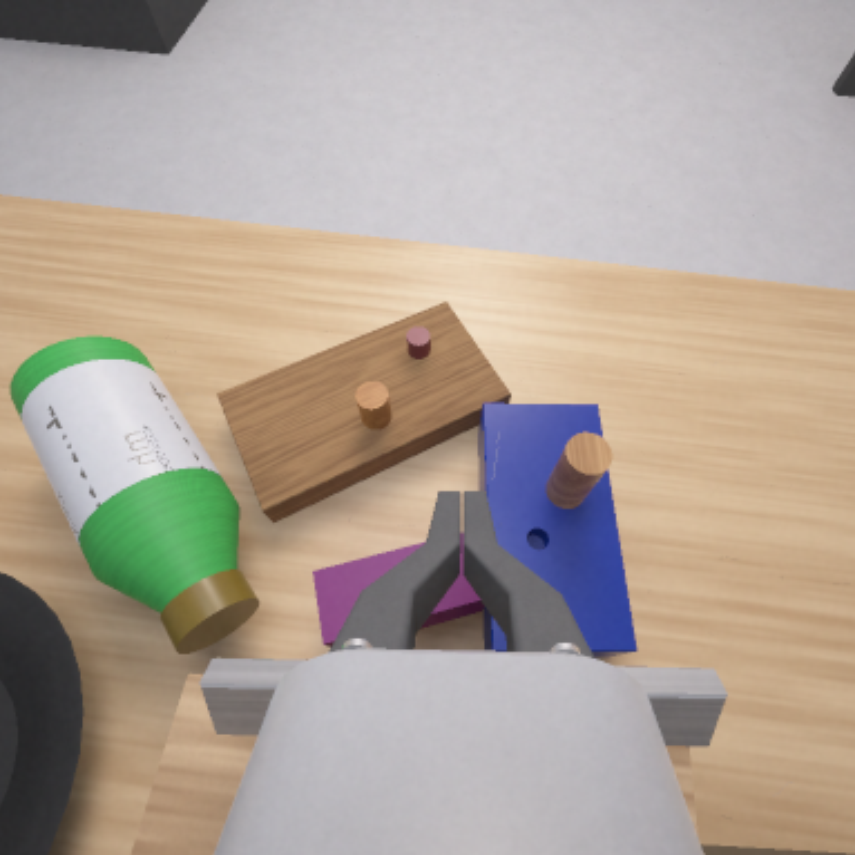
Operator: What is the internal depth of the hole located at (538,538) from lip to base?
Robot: 1.0 cm
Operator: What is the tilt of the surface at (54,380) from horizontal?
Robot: 6 degrees
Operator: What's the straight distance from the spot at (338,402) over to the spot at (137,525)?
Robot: 9.6 cm
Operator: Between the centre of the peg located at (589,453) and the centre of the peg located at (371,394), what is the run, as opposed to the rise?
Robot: 9.0 cm
